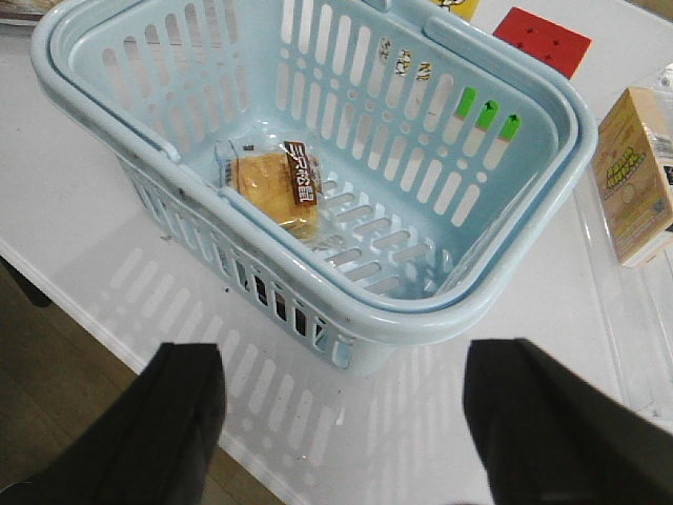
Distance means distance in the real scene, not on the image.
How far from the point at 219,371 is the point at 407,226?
39.3 centimetres

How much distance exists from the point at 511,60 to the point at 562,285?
0.23 m

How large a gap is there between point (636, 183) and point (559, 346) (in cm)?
16.7

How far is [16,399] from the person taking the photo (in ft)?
3.64

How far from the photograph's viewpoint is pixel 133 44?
383mm

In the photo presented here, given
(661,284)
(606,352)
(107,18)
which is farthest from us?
(661,284)

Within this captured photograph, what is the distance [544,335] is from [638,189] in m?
0.16

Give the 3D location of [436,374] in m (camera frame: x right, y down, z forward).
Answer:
(0.084, 0.109, 0.422)

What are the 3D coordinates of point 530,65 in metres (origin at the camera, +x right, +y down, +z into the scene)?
(0.130, -0.115, 0.345)

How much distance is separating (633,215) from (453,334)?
1.054 feet

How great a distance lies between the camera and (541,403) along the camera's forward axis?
9.1 cm

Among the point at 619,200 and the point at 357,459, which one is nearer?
the point at 357,459

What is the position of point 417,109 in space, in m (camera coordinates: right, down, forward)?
(0.068, -0.105, 0.417)

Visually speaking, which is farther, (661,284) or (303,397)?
(661,284)

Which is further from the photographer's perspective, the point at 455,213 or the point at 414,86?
the point at 455,213

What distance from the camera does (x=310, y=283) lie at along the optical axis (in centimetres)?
24.7

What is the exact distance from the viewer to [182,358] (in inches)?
4.06

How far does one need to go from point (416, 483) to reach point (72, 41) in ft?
1.24

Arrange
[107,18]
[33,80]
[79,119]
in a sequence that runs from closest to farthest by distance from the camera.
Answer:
[79,119], [107,18], [33,80]

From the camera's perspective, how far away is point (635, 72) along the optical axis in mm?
659

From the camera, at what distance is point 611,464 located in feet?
0.24

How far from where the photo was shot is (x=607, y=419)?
0.08m

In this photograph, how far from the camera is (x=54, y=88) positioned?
298 millimetres
